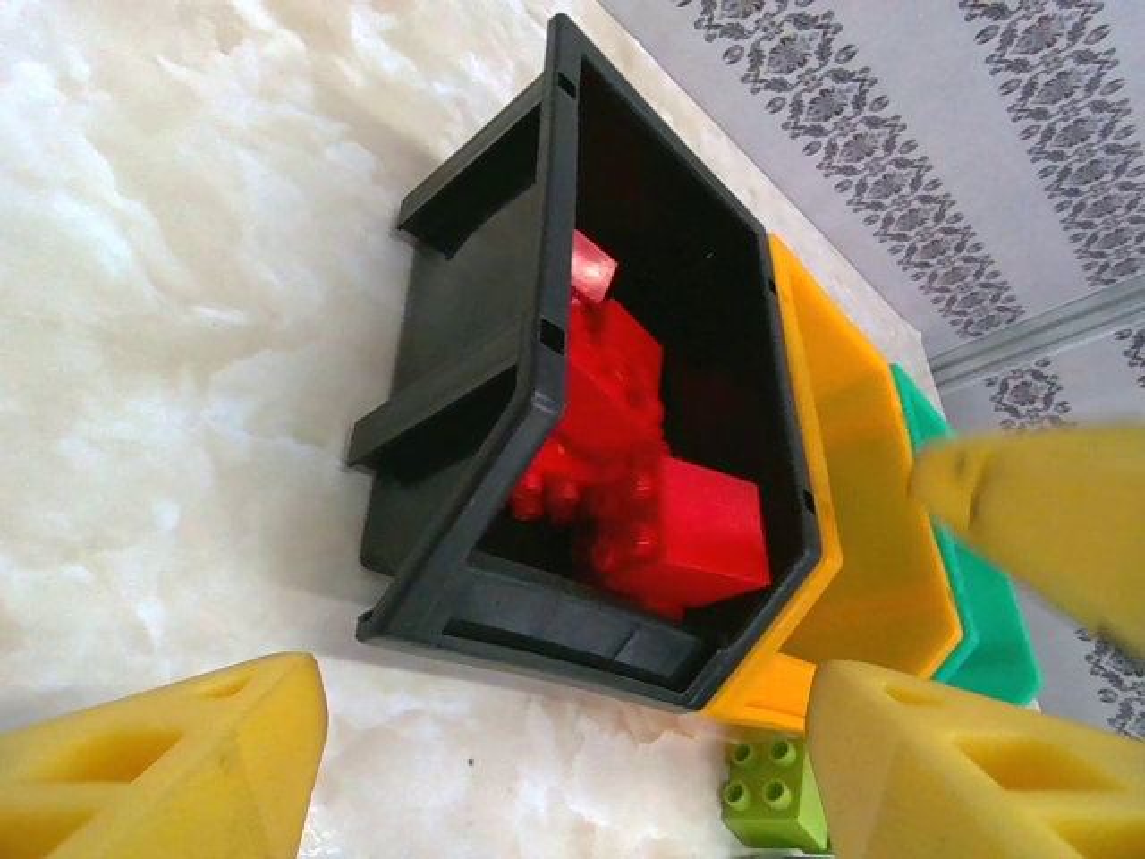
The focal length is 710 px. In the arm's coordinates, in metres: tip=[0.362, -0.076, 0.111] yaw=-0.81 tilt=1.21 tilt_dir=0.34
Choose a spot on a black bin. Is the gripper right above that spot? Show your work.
Black bin: at (610, 153)
Spot straight below the gripper: (234, 760)
Offset right in the picture ≈ 0.048 m
Offset up in the picture ≈ 0.188 m
Picture right, in the arm's axes = (cos(yaw), sin(yaw)) = (cos(-0.81), sin(-0.81)) = (0.689, -0.724)
Picture up, in the arm's axes = (-sin(yaw), cos(yaw)) = (0.724, 0.689)
Move = offset right × picture right + offset up × picture up = 0.048 × (0.689, -0.724) + 0.188 × (0.724, 0.689) = (0.169, 0.095) m
Goal = tip + move = (0.362, -0.076) + (0.169, 0.095) = (0.531, 0.019) m
Distance to move = √(0.169² + 0.095²) = 0.194 m
Lined up (within 0.02 m)? 0.194 ≥ 0.02, so no
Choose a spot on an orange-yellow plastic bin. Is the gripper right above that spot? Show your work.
Orange-yellow plastic bin: at (884, 609)
Spot straight below the gripper: (234, 760)
Offset right in the picture ≈ 0.239 m
Offset up in the picture ≈ 0.079 m
Picture right, in the arm's axes = (cos(yaw), sin(yaw)) = (cos(-0.81), sin(-0.81)) = (0.689, -0.724)
Picture up, in the arm's axes = (-sin(yaw), cos(yaw)) = (0.724, 0.689)
Move = offset right × picture right + offset up × picture up = 0.239 × (0.689, -0.724) + 0.079 × (0.724, 0.689) = (0.222, -0.119) m
Goal = tip + move = (0.362, -0.076) + (0.222, -0.119) = (0.584, -0.195) m
Distance to move = √(0.222² + (-0.119)²) = 0.252 m
Lined up (within 0.02 m)? 0.252 ≥ 0.02, so no
